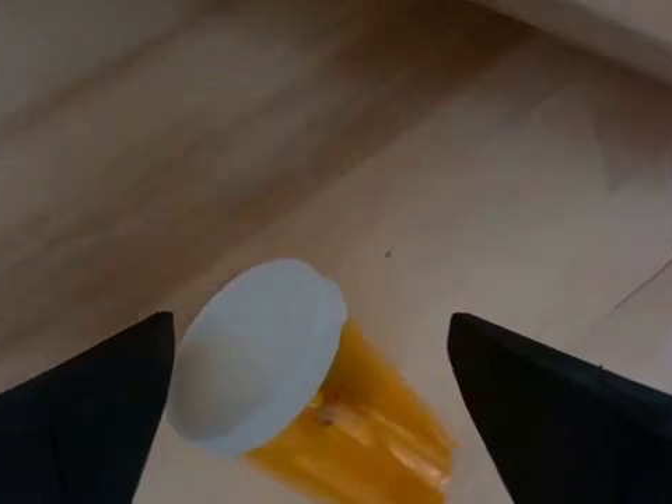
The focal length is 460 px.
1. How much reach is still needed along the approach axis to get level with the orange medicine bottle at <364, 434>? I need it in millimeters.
8
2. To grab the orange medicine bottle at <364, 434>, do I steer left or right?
right
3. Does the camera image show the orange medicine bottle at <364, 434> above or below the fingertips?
below
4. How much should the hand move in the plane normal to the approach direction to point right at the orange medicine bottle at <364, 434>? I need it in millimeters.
right by 15, down by 37
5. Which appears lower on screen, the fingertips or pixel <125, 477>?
pixel <125, 477>
